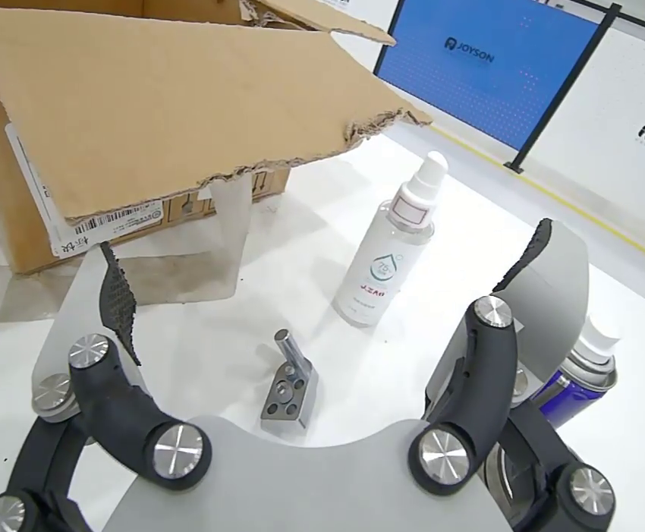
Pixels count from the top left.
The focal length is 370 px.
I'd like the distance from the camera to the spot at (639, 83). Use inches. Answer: About 81.0 inches from the camera.
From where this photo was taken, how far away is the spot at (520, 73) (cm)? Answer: That's 242.3 centimetres.
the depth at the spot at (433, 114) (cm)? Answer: 291.7 centimetres or so.
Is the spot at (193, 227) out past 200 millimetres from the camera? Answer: yes
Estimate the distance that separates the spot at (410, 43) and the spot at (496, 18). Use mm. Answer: Roughly 680 millimetres in a straight line.
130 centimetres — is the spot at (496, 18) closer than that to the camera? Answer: no
